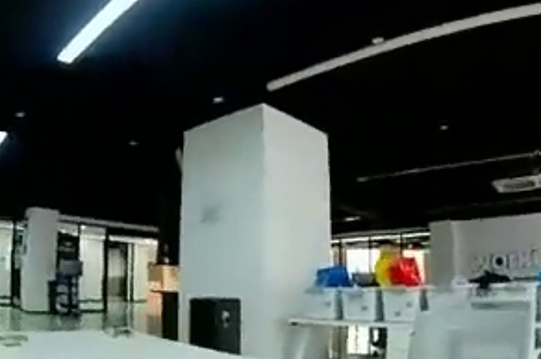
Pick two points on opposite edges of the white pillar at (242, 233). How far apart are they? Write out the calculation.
Physical span ≈ 139.6 cm
Edge pixels: (180, 233), (328, 233)
Span in pixels = 328 − 180 = 148 px
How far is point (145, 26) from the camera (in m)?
2.566
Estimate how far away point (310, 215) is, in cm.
352.8
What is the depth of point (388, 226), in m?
6.535
